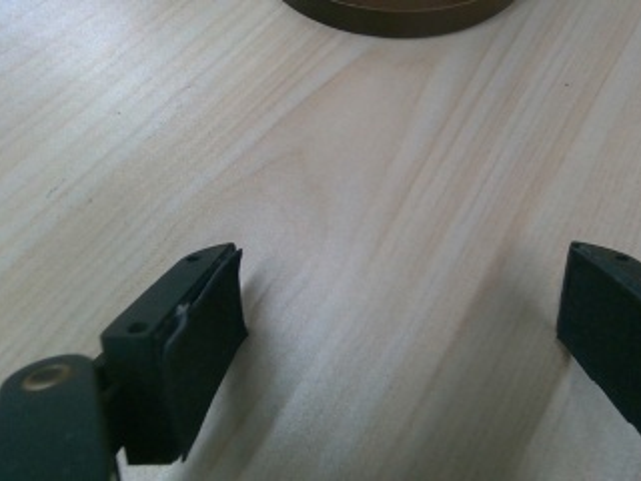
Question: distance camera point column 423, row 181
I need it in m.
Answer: 0.118 m

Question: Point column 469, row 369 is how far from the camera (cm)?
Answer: 9.7 cm

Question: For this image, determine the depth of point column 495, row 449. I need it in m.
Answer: 0.089 m

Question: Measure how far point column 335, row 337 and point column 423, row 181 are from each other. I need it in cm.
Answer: 4.9 cm

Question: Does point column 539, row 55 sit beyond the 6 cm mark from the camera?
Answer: Yes

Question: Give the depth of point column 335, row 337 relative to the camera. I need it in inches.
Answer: 4.0 in

